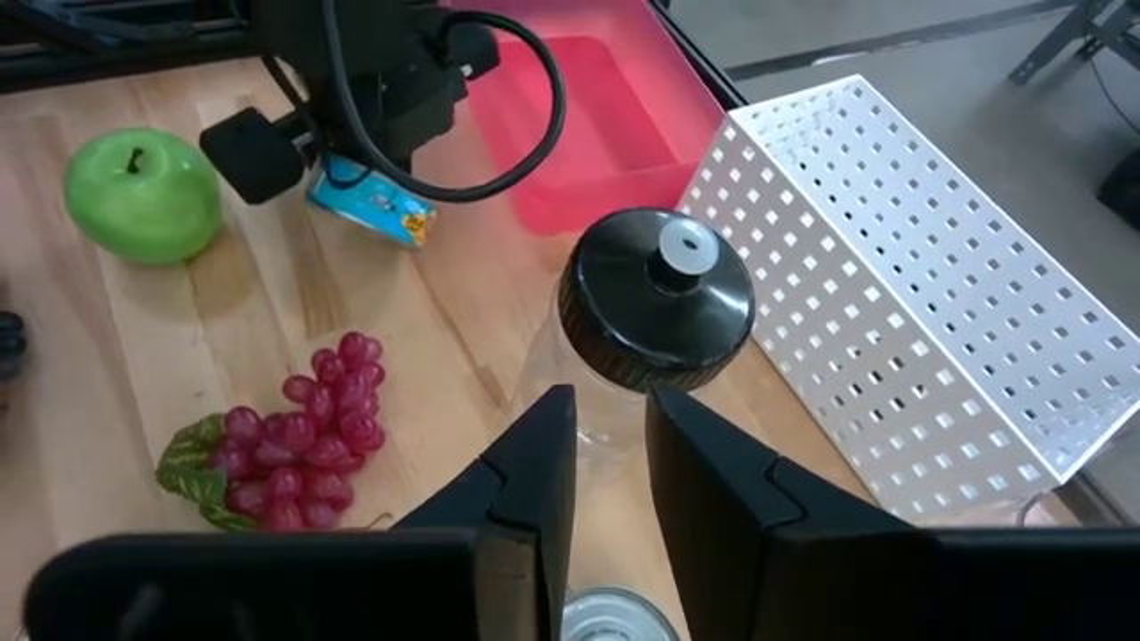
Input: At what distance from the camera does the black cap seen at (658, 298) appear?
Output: ~18.8 centimeters.
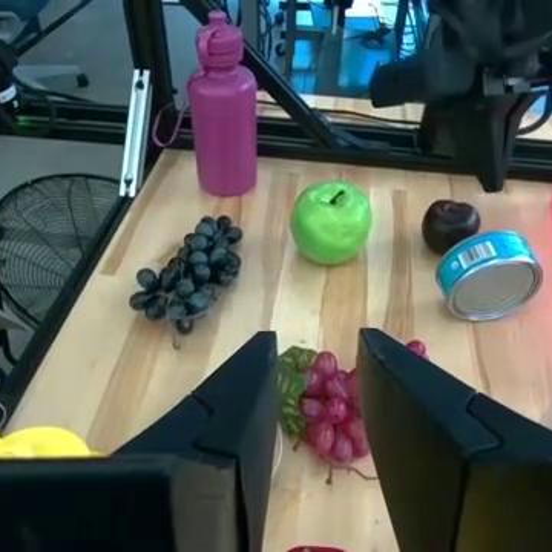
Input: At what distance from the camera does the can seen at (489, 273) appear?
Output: ~41.4 centimeters.
